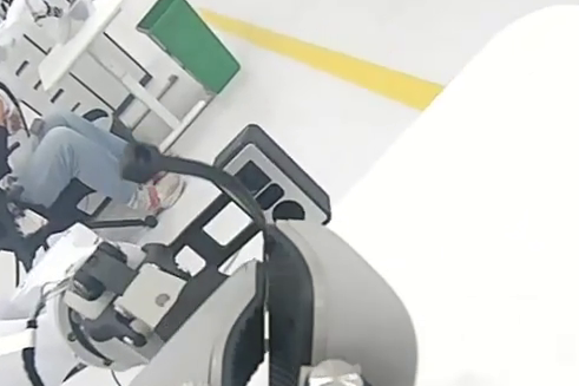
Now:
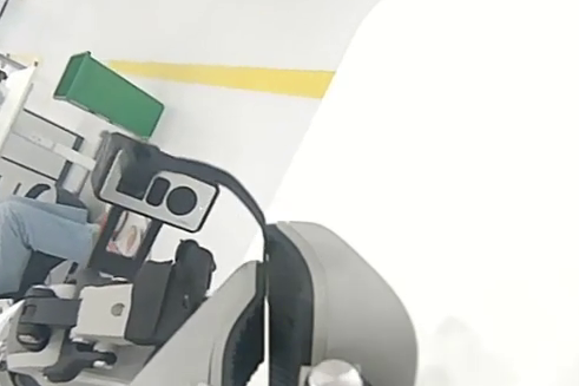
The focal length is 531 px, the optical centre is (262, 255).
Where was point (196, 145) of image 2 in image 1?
[263, 116]
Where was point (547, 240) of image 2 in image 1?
out of view
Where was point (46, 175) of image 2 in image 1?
[107, 102]
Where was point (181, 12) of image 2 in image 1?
out of view
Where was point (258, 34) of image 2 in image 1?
[355, 22]
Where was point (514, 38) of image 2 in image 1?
out of view
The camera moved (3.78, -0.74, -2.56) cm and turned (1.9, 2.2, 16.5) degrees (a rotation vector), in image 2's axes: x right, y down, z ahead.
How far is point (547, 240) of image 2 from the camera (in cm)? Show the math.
Same point in image 1: out of view, so can't triangulate
Depth ≈ 32.1 cm
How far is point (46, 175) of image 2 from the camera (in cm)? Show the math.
Same point in image 1: (107, 102)
Lens distortion: small
Corrected for the turn = (107, 102) rotated by (-1.9, -2.2, -16.5) degrees = (51, 172)
Parallax in x = 51 - 46 = 5 px, too small to triangulate
Depth ≈ 318.9 cm
